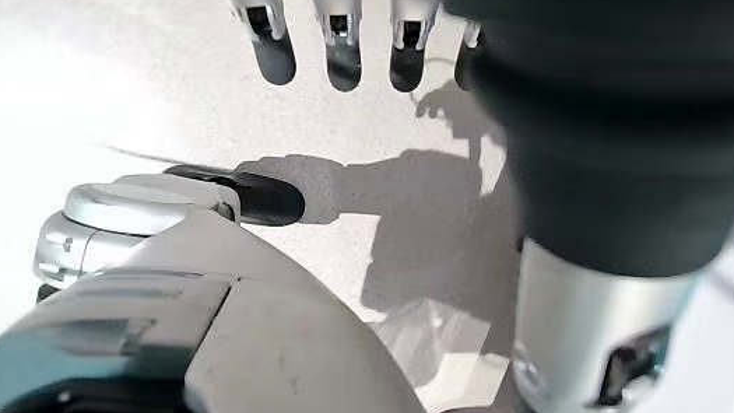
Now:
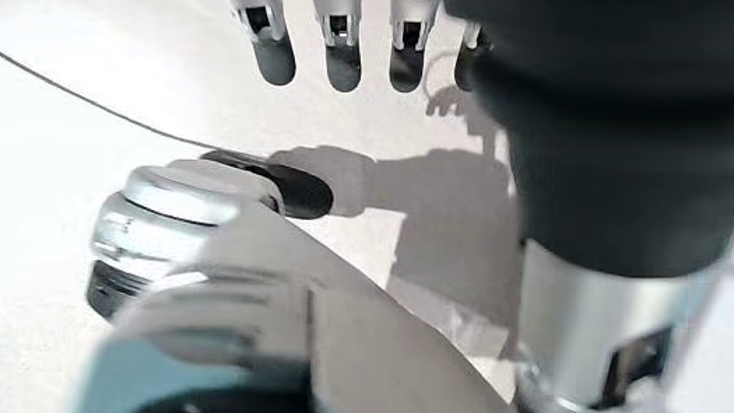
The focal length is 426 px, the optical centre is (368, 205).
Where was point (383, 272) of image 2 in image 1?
[359, 274]
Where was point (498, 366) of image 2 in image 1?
[483, 362]
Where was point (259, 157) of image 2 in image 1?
[225, 168]
